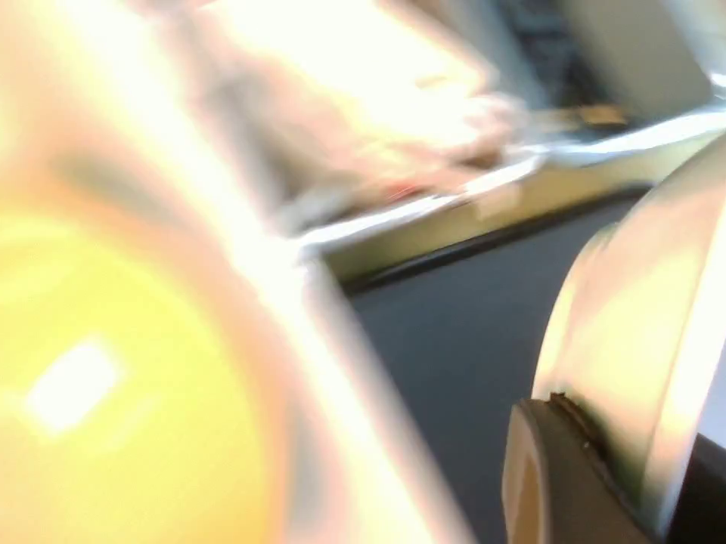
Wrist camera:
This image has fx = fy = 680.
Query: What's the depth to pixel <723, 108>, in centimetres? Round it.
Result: 54 centimetres.
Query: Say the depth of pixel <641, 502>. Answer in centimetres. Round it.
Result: Approximately 10 centimetres.
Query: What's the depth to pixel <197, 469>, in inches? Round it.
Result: 11 inches from the camera.
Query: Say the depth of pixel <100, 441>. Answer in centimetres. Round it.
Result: The depth is 28 centimetres.
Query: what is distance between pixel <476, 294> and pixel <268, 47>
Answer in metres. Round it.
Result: approx 0.21 metres
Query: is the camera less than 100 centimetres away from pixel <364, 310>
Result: yes
